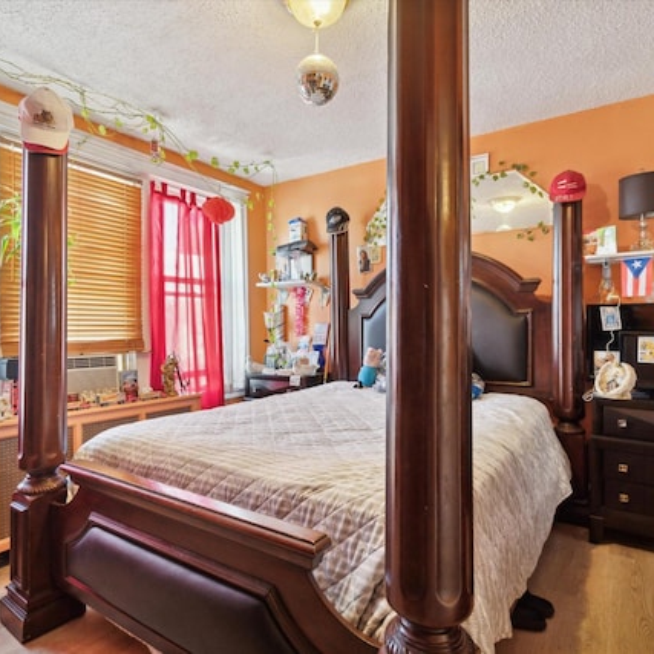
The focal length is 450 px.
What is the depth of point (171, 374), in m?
3.320
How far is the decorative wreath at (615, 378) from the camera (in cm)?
251.0
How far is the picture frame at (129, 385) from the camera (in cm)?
316.1
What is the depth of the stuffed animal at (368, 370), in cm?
314.7
